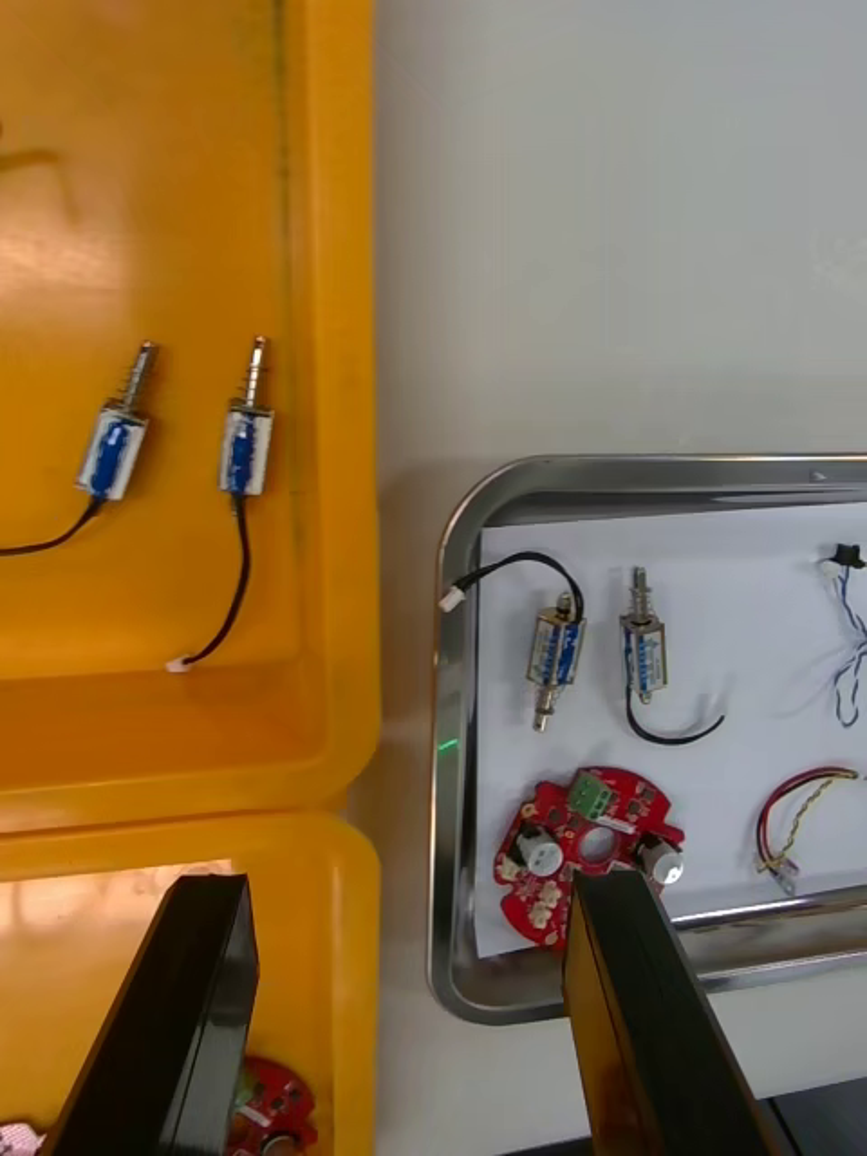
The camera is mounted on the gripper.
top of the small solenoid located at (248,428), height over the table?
17mm
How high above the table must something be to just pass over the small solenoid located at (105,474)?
19mm
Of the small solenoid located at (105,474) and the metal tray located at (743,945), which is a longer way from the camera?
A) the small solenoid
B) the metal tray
B
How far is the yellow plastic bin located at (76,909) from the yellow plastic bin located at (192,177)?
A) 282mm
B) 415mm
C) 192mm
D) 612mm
A
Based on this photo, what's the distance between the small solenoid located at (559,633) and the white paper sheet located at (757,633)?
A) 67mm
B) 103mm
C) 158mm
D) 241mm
B
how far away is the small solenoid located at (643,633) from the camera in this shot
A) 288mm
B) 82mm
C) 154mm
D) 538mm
A
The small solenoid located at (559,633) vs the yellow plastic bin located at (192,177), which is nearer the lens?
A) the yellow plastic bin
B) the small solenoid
A
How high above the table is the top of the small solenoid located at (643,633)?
18mm
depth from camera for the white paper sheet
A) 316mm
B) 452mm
A
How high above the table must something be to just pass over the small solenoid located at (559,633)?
18mm
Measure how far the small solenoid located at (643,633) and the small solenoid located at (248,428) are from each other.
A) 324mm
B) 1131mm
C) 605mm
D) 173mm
D
